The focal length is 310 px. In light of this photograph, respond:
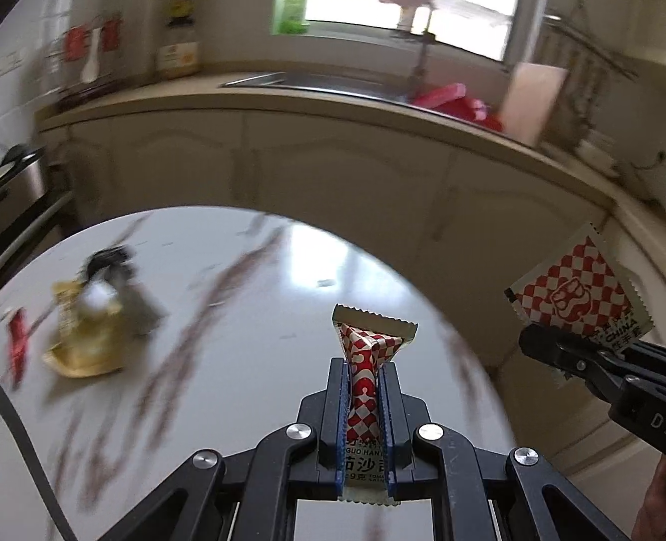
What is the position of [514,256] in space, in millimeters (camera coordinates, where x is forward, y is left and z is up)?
(703, -439, 40)

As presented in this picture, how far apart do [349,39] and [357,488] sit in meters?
1.196

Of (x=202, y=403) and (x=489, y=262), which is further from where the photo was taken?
(x=489, y=262)

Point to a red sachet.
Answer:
[16, 343]

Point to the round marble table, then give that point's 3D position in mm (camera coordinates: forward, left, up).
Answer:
(270,304), at (285, 56, -29)

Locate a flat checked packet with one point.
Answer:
(580, 293)

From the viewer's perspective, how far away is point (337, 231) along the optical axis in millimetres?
754

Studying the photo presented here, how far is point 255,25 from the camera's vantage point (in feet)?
2.919

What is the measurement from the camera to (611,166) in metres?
0.744

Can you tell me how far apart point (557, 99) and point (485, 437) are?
0.703 metres

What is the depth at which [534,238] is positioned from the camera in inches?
26.07

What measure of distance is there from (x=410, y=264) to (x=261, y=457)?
29.27 inches

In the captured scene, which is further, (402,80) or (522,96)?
(402,80)

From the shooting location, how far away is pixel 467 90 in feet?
3.011

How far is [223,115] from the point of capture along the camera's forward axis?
1.999ft

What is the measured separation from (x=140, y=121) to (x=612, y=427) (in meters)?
1.258

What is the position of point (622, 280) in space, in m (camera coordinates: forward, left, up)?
(0.121, -0.153, -0.002)

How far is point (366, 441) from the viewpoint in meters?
0.093

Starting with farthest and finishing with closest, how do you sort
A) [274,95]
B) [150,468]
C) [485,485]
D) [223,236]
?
[274,95] → [223,236] → [150,468] → [485,485]

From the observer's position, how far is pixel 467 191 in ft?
2.072
